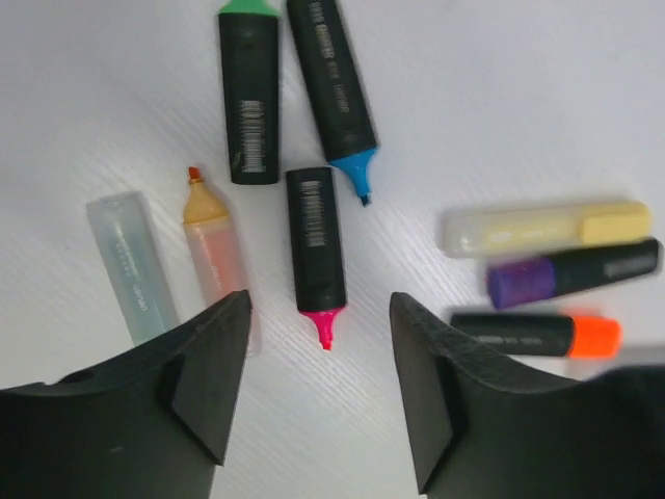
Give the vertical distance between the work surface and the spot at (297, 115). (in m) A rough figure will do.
0.00 meters.
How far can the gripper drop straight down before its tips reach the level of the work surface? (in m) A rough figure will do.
0.06 meters.
